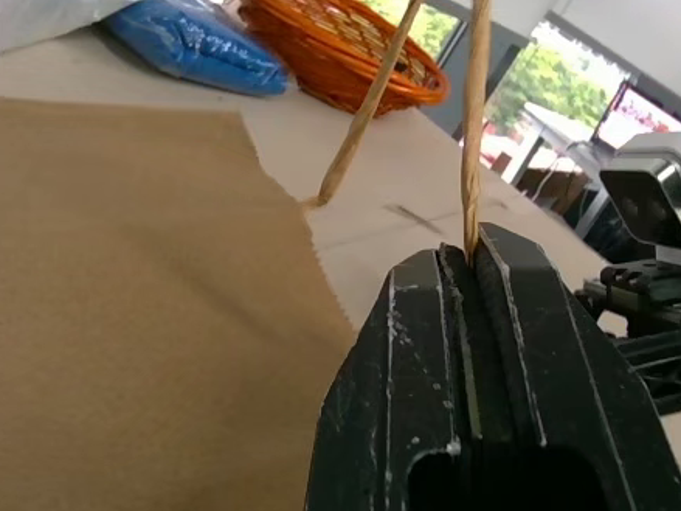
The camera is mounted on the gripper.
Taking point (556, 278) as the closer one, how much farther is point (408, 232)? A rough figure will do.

~41 cm

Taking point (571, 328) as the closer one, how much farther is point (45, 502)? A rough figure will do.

~11 cm

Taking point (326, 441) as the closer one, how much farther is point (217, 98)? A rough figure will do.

~45 cm

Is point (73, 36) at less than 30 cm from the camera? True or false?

false

